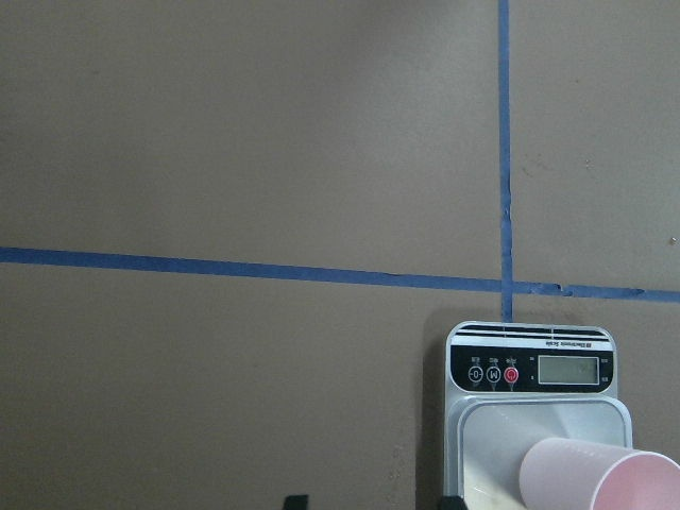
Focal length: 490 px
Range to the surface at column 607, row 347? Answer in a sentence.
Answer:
It's 39.8 centimetres away.
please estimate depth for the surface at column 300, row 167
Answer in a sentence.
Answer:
It's 37.5 centimetres away.
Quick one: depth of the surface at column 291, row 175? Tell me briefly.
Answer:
Close to 37.3 centimetres.
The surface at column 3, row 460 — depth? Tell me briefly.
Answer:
Around 31.2 centimetres.
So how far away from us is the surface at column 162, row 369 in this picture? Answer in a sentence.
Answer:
It's roughly 33.9 centimetres from the lens.
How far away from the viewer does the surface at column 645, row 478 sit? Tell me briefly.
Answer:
Roughly 30.6 centimetres from the viewpoint.
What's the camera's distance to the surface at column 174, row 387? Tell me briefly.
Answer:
Looks like 34.0 centimetres.
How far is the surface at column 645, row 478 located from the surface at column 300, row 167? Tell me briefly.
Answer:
Roughly 31.0 centimetres in a straight line.
